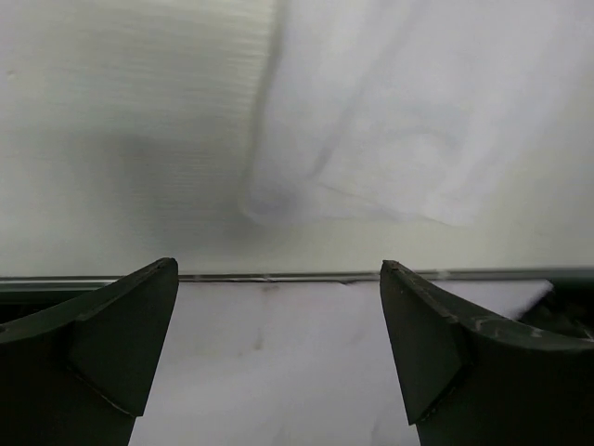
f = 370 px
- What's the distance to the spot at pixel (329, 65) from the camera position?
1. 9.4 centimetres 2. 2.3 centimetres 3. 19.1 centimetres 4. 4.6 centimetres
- 3
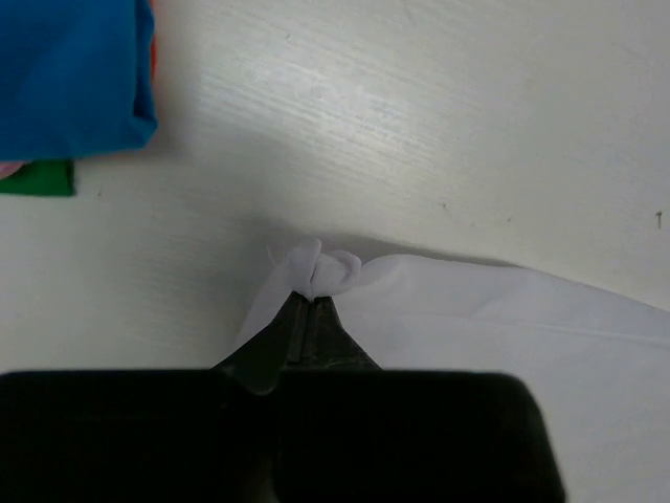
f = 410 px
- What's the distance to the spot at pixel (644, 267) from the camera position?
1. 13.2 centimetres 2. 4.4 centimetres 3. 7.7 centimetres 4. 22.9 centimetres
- 4
